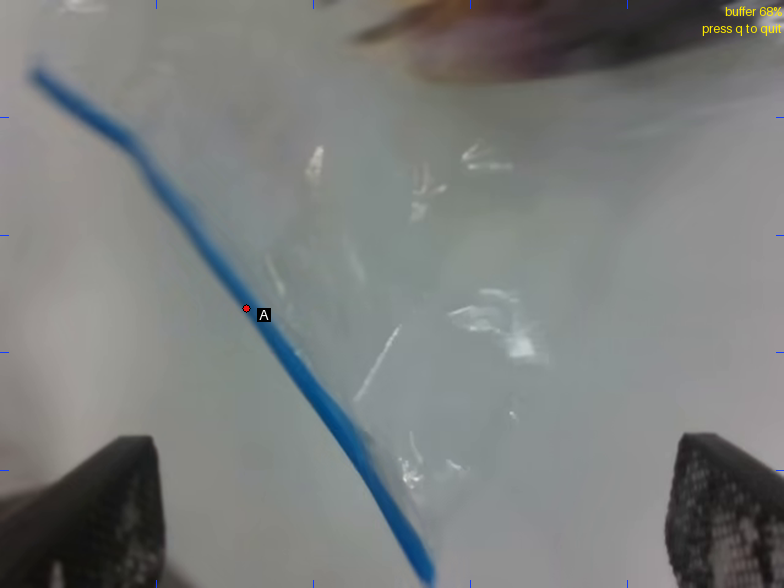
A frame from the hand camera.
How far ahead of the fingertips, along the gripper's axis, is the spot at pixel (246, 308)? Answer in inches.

9

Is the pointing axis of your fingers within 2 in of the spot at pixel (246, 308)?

no

